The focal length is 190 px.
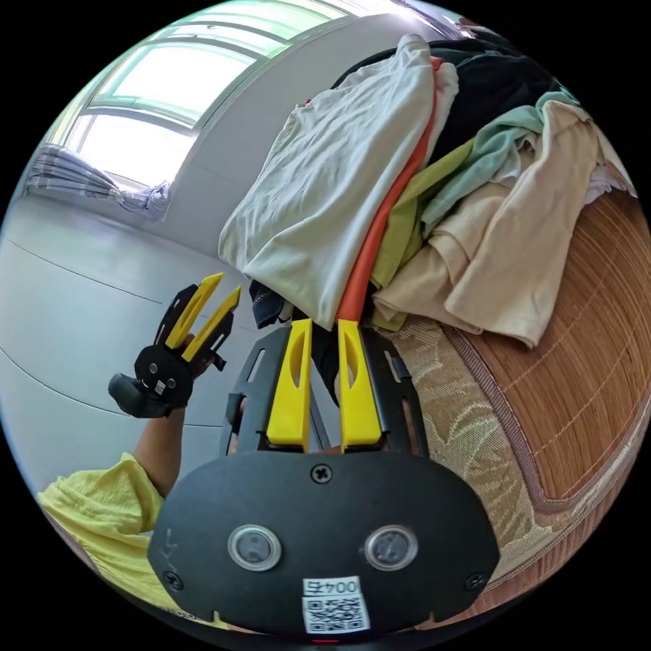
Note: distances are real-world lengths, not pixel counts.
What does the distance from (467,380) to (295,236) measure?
307 mm

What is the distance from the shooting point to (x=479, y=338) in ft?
0.63

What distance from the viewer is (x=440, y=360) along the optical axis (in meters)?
0.22

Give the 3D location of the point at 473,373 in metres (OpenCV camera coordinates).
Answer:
(0.176, 0.051, 0.185)

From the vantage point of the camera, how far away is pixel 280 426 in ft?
0.20

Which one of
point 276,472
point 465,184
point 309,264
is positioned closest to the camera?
point 276,472

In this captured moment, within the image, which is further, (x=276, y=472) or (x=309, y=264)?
(x=309, y=264)

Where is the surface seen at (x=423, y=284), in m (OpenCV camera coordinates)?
(0.110, -0.054, 0.198)

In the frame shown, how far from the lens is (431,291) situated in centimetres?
19.9

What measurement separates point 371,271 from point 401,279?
3.7 centimetres

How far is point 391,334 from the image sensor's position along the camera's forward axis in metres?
0.27

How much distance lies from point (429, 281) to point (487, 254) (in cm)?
7.6

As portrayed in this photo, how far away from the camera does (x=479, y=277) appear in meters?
0.17

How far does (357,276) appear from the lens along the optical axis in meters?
0.21

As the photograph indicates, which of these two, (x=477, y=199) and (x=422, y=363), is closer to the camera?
(x=477, y=199)

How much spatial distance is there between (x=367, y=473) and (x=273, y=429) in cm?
3.5

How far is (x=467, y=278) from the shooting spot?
0.560 ft

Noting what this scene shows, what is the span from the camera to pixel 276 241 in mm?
280

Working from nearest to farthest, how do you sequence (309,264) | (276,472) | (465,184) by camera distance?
(276,472)
(465,184)
(309,264)

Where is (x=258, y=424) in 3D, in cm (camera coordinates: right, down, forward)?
(-2.6, 3.4, 6.3)

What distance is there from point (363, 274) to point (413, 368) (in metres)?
0.14

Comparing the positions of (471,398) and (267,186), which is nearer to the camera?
(471,398)

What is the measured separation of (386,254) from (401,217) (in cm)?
4.9
